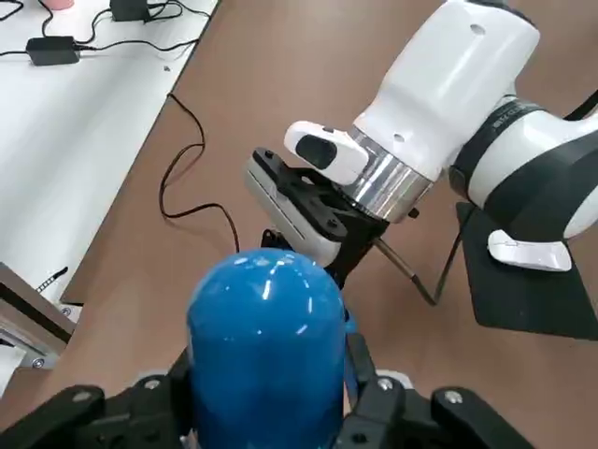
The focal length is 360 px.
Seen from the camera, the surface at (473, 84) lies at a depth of 25 cm.
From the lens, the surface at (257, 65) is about 77 cm away.
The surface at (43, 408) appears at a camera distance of 9 cm.
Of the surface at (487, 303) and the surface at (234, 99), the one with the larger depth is the surface at (234, 99).
